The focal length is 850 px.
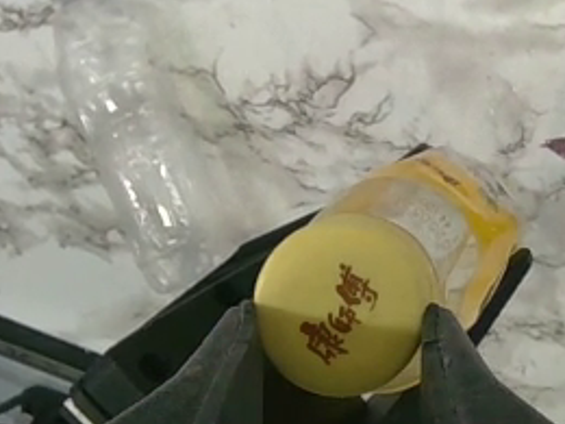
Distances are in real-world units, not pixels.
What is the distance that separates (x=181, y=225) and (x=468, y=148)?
0.669ft

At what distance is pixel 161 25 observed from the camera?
1.783 ft

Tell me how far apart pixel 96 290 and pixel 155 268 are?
2.65 inches

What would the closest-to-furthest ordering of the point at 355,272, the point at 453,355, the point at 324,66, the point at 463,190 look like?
1. the point at 453,355
2. the point at 355,272
3. the point at 463,190
4. the point at 324,66

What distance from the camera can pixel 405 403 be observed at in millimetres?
240

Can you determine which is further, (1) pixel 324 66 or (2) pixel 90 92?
(2) pixel 90 92

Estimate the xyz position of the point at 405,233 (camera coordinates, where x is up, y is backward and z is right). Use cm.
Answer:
(-0.4, -14.3, 2.1)

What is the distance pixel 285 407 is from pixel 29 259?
0.445 metres

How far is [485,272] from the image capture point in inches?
8.15

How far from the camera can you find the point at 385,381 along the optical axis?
0.142m

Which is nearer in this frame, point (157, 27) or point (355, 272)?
point (355, 272)

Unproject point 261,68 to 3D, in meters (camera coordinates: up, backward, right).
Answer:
(0.085, -0.509, -0.011)

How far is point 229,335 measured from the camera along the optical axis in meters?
0.131

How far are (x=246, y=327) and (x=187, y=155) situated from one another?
0.421 meters

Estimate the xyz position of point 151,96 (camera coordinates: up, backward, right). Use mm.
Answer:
(73, -556, -82)

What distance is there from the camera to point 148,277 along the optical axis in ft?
1.876

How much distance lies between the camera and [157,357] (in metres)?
0.221

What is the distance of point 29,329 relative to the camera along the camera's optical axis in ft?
2.172

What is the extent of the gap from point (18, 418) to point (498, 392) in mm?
625

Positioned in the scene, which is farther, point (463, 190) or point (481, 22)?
point (481, 22)

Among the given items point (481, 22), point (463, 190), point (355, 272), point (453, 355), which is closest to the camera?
point (453, 355)

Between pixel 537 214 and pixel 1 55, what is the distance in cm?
39.7

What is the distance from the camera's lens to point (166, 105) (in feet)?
1.806
